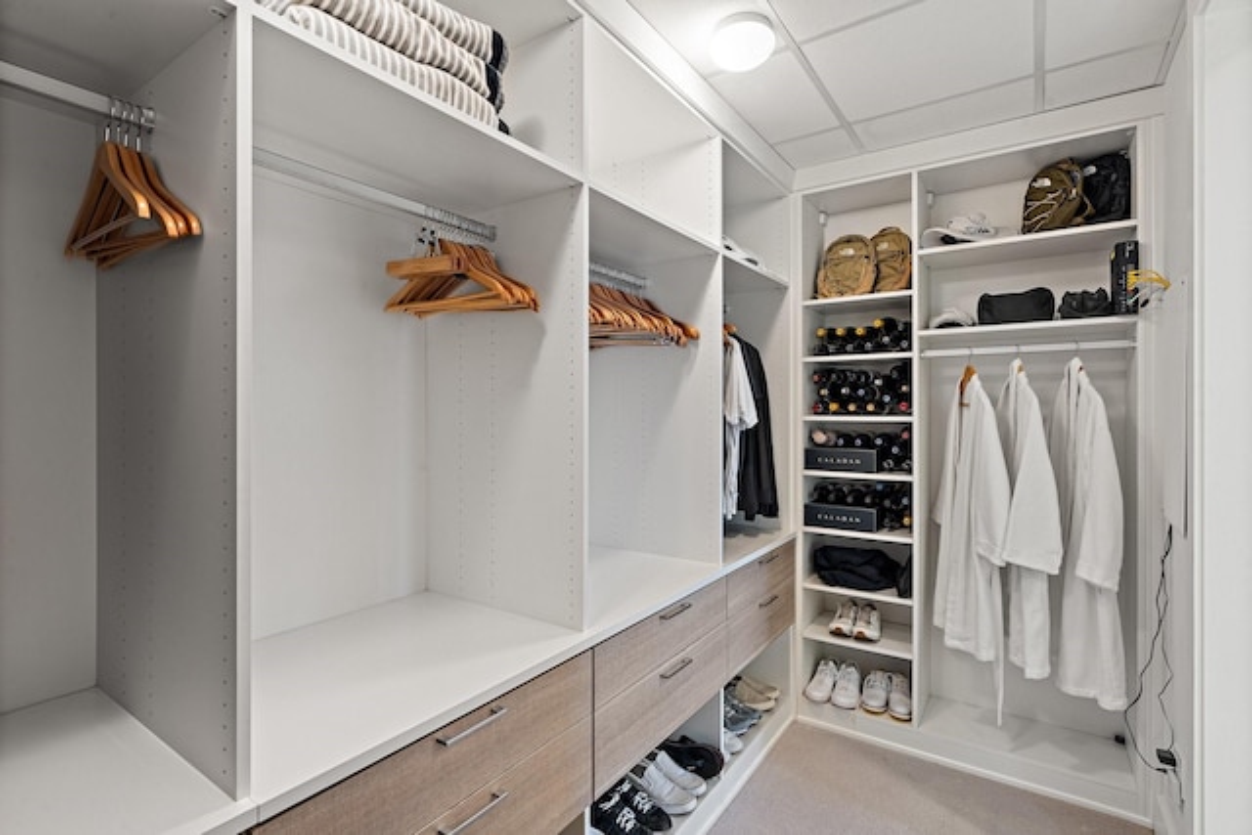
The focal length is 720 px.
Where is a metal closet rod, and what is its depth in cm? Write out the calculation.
Pixel: (370, 194)
Endpoints: (253, 155), (493, 235)
Apparent size = √((493 − 253)² + (235 − 155)²) = 253 px
True size ≈ 59.3 cm
Depth = focal length × true size / apparent size = 720 × 59.3 / 253 = 168.8 cm
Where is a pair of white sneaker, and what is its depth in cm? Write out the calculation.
Pixel: (668, 783)
Endpoints: (636, 765), (695, 800)
Apparent size = √((695 − 636)² + (800 − 765)²) = 69 px
True size ≈ 22.4 cm
Depth = focal length × true size / apparent size = 720 × 22.4 / 69 = 233.7 cm
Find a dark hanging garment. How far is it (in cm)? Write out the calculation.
Pixel: (758, 446)
Endpoints: (754, 347), (760, 515)
Apparent size = √((760 − 754)² + (515 − 347)²) = 168 px
True size ≈ 66.0 cm
Depth = focal length × true size / apparent size = 720 × 66.0 / 168 = 282.9 cm
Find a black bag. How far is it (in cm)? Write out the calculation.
Pixel: (855, 568)
Endpoints: (814, 560), (898, 575)
Apparent size = √((898 − 814)² + (575 − 560)²) = 85 px
True size ≈ 35.5 cm
Depth = focal length × true size / apparent size = 720 × 35.5 / 85 = 300.7 cm
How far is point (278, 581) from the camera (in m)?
1.862
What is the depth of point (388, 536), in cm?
209.1
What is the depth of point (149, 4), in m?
1.250
